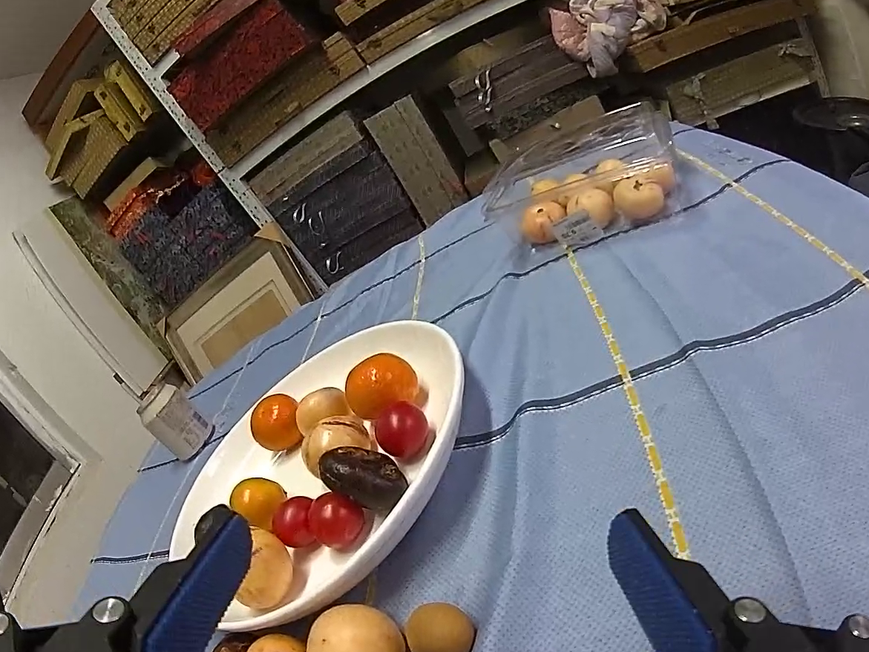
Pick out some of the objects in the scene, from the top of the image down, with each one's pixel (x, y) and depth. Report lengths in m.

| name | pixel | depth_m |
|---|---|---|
| clear plastic fruit container | [614, 171] | 0.332 |
| brown round fruit | [380, 380] | 0.281 |
| brown round fruit | [319, 405] | 0.302 |
| white can | [166, 411] | 0.478 |
| brown round fruit | [273, 425] | 0.345 |
| red cherry tomato | [401, 430] | 0.251 |
| brown round fruit | [331, 433] | 0.271 |
| dark brown oval fruit | [372, 480] | 0.226 |
| brown round fruit | [256, 500] | 0.273 |
| red cherry tomato | [335, 520] | 0.227 |
| red cherry tomato | [290, 520] | 0.244 |
| brown round fruit | [267, 581] | 0.213 |

